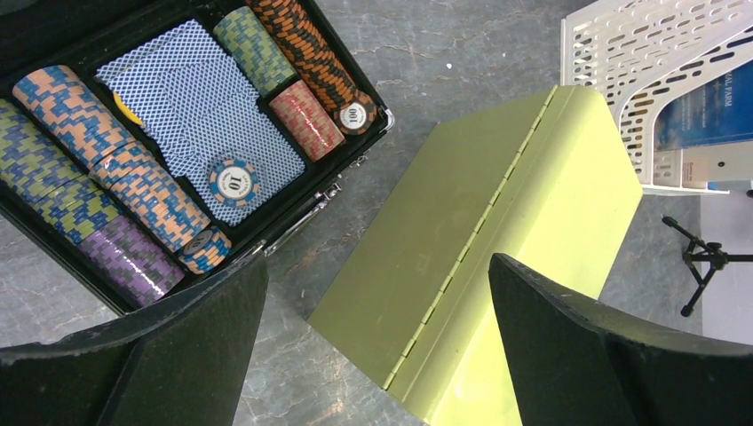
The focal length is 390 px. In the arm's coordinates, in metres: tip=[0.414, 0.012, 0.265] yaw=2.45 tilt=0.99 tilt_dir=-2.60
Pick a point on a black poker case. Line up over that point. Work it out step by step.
Black poker case: pixel (76, 35)
Where the gripper would land: (270, 240)
Offset right in the picture ≈ -0.142 m
Offset up in the picture ≈ 0.155 m
Picture right, in the arm's axes = (cos(yaw), sin(yaw)) = (cos(2.45), sin(2.45)) = (-0.770, 0.638)
Picture up, in the arm's axes = (-sin(yaw), cos(yaw)) = (-0.638, -0.770)
Move = offset right * picture right + offset up * picture up = -0.142 * (-0.770, 0.638) + 0.155 * (-0.638, -0.770) = (0.010, -0.210) m
Target = tip + move = (0.414, 0.012) + (0.010, -0.210) = (0.424, -0.198) m
Distance to move = sqrt(0.010^2 + (-0.210)^2) = 0.210 m
Lined up before moving (within 0.02 m)? 0.210 >= 0.02, so no
